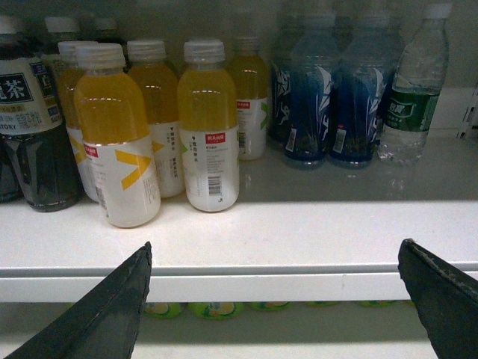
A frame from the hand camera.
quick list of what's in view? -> drink bottles, white shelf, dark gripper fingers
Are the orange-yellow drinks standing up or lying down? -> They're all standing upright.
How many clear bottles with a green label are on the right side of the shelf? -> just one
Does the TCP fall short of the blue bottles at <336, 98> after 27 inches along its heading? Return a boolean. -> false
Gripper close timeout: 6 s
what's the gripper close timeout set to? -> The gripper close timeout is 6 s.
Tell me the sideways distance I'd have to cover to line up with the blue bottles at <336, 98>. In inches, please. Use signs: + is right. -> 4.7
